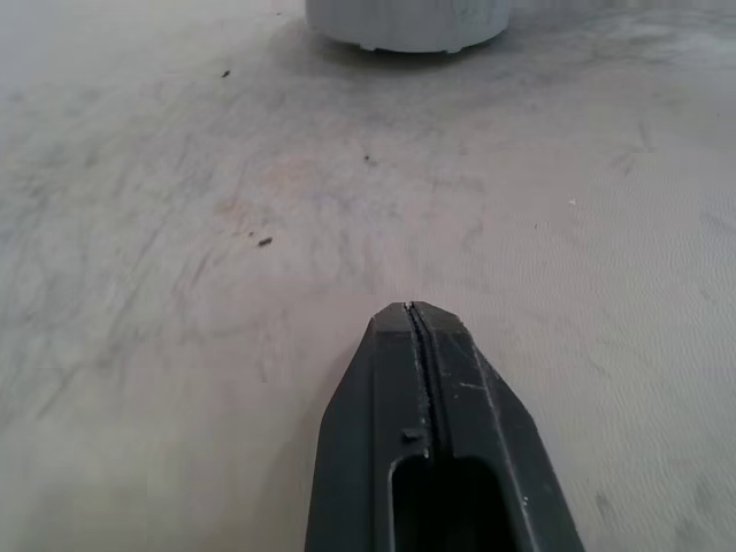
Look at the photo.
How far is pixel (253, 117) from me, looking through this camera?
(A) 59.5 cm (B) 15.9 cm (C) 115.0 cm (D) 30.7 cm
B
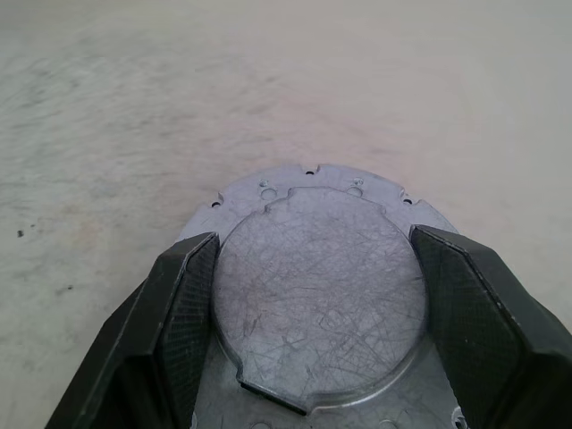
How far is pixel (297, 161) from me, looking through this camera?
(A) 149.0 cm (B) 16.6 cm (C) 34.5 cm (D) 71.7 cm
B
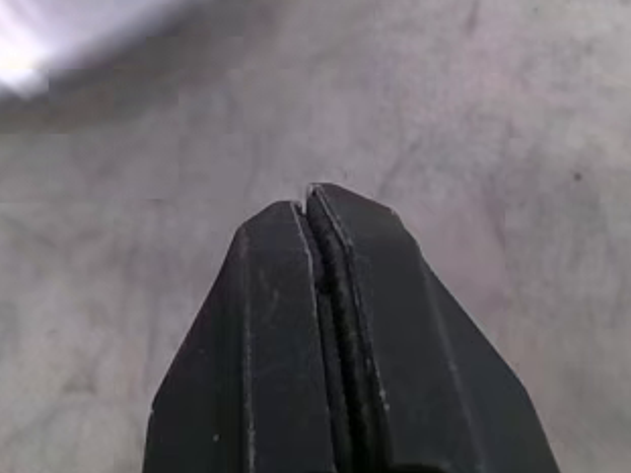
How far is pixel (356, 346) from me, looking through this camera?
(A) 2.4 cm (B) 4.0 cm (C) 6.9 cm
C
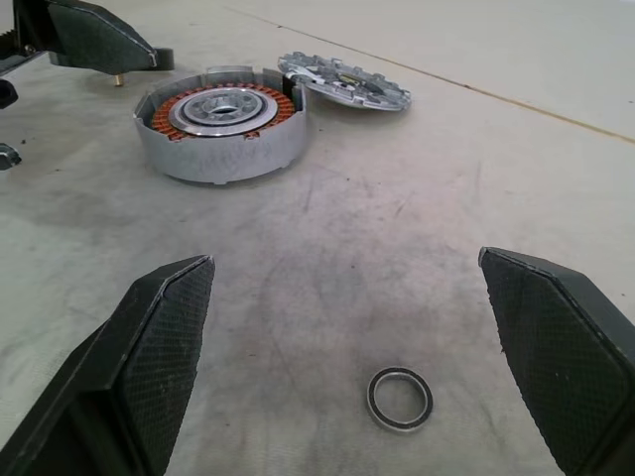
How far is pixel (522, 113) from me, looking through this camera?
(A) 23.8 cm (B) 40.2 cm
A
